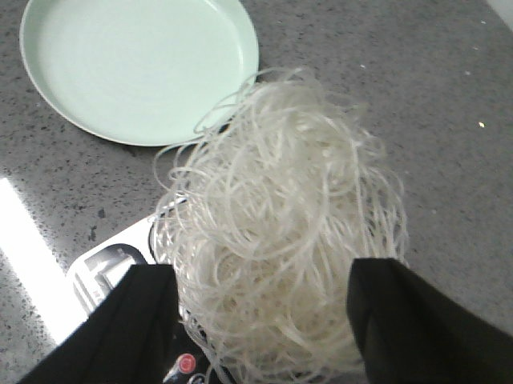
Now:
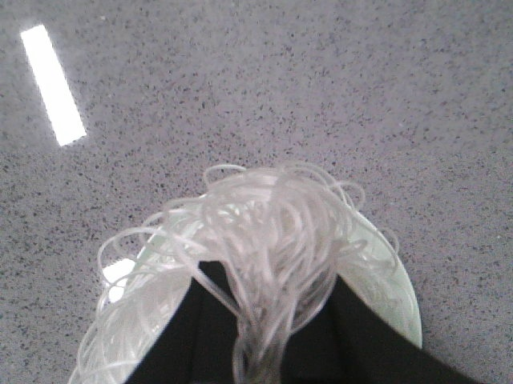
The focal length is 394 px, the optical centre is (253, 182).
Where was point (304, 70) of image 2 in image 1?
out of view
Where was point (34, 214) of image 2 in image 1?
out of view
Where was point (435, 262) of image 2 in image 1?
[269, 25]
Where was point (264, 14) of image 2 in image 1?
out of view
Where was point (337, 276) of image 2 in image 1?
on the gripper
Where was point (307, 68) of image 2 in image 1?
out of view
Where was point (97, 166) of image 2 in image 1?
out of view
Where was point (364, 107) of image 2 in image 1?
out of view
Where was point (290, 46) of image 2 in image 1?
out of view
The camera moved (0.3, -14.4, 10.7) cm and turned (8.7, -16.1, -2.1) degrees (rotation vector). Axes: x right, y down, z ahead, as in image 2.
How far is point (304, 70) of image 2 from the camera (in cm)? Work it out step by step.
In image 1: out of view, so can't triangulate
Estimated depth ≈ 34.9 cm
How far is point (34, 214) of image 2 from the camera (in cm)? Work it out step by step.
In image 1: out of view, so can't triangulate
Estimated depth ≈ 29.4 cm
